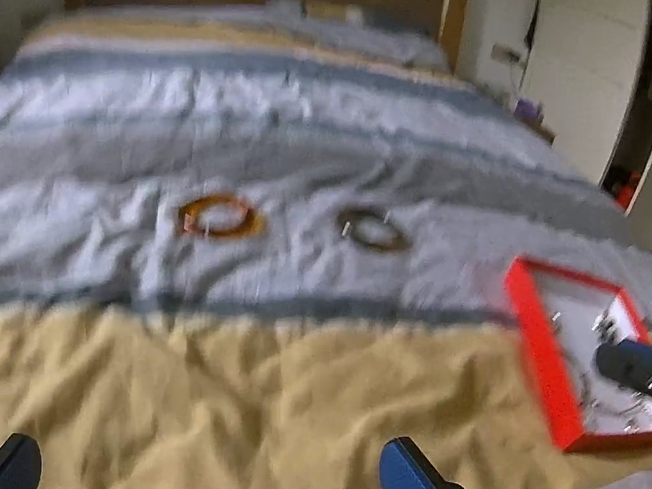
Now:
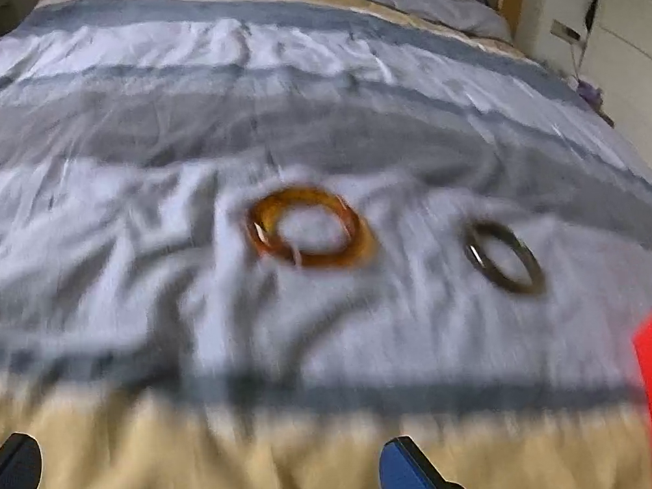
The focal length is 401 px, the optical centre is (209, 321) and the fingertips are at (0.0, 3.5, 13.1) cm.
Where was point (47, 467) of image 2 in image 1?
[46, 348]
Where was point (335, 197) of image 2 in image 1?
[240, 197]
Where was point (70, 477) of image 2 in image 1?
[61, 351]
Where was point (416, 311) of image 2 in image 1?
[289, 260]
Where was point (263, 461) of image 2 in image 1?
[179, 336]
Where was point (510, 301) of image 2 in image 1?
[373, 255]
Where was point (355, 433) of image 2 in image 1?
[239, 324]
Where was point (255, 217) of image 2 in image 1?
[184, 211]
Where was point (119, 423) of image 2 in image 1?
[92, 320]
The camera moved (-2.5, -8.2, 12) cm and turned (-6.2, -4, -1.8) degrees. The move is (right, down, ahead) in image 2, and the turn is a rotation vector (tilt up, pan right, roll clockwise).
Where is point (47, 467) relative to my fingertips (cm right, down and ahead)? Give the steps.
Match in image 1: (46, 348)
Lens distortion: too large to triangulate
Depth by eye ≈ 16.7 cm
Right of the camera ≈ -7.5 cm
Down from the camera ≈ 6.8 cm
Offset = (right, down, depth) − fingertips = (-7.5, 6.8, 16.7) − (0.0, 3.5, 13.1) = (-7.5, 3.3, 3.6) cm
Between the fingers? no
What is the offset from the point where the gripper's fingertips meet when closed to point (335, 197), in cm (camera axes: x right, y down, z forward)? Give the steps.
Match in image 1: (240, 197)
Lens distortion: too large to triangulate
Depth by eye ≈ 26.4 cm
Right of the camera ≈ 8.9 cm
Down from the camera ≈ -8.8 cm
Offset = (right, down, depth) − fingertips = (8.9, -8.8, 26.4) − (0.0, 3.5, 13.1) = (8.9, -12.3, 13.3) cm
Between the fingers? no
